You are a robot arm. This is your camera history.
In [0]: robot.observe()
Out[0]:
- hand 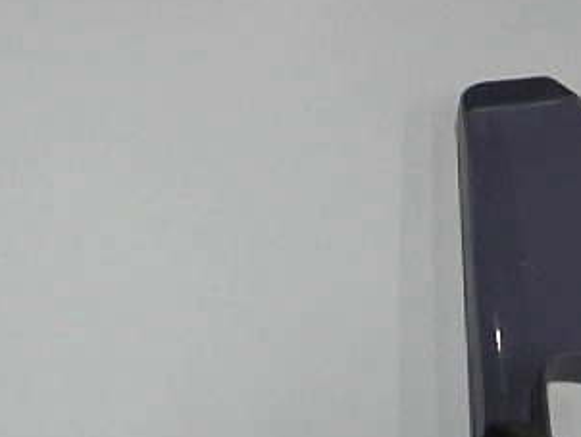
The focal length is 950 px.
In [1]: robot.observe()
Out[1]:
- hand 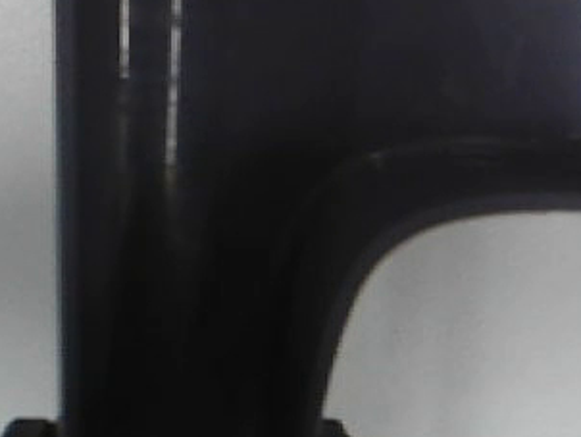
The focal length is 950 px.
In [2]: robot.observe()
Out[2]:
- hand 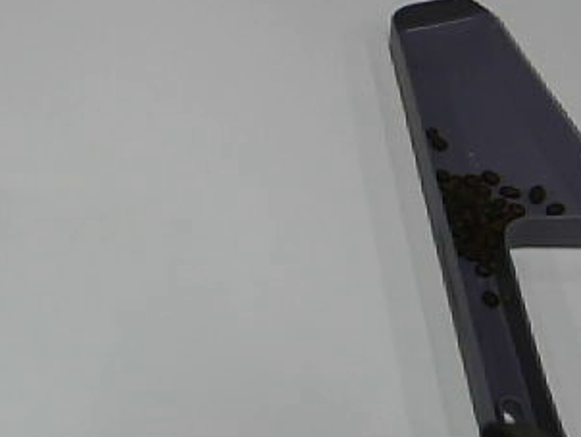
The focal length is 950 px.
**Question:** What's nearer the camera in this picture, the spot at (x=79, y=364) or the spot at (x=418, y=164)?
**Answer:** spot at (x=79, y=364)

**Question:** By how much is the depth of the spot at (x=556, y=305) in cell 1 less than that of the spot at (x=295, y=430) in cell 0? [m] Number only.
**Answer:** 0.234

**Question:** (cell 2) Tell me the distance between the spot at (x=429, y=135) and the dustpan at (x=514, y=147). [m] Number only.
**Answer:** 0.046

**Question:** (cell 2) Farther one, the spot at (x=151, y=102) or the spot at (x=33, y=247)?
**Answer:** spot at (x=151, y=102)

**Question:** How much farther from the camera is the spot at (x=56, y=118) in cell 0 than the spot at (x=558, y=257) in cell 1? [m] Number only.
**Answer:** 0.357

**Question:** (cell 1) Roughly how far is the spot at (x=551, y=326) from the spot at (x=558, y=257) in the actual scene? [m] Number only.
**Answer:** 0.014

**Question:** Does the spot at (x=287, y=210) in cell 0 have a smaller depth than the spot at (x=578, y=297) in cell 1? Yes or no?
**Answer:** No

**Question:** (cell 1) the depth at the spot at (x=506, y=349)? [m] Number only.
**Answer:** 0.183

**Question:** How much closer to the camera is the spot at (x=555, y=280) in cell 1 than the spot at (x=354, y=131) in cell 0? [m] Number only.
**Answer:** 0.366

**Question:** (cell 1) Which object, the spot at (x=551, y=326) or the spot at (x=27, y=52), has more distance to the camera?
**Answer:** spot at (x=551, y=326)

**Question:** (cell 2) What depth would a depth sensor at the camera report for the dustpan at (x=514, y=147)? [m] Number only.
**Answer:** 0.550

